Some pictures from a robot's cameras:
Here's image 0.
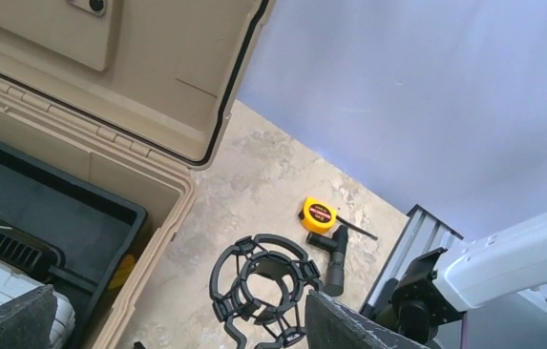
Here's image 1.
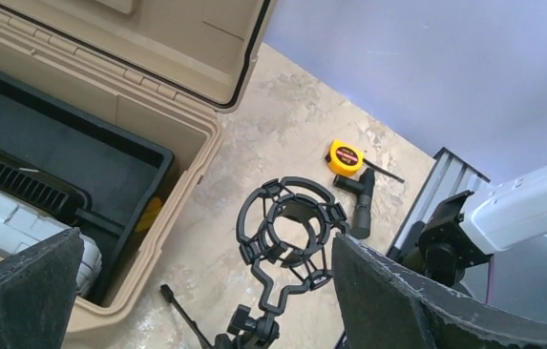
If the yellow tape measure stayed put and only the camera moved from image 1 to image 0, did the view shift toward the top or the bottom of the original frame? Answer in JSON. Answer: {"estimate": "the top"}
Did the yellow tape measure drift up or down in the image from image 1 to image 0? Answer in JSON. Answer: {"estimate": "down"}
